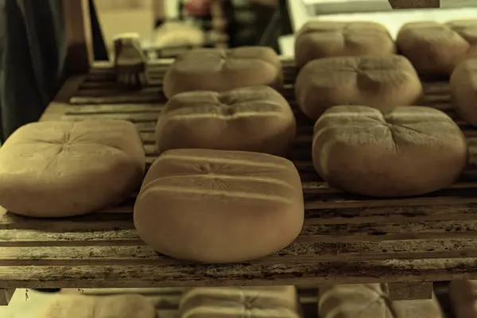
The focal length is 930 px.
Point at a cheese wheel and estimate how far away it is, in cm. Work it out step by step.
Pixel: (219, 205)
Endpoints: (134, 207), (303, 203)
Apparent size = sqrt((303 - 134)^2 + (207 - 203)^2) = 169 px
Actual size ≈ 20.0 cm
Depth = focal length * actual size / apparent size = 930 * 20.0 / 169 = 110.1 cm
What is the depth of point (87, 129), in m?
1.301
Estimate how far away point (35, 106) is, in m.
1.629
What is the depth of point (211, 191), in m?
1.117
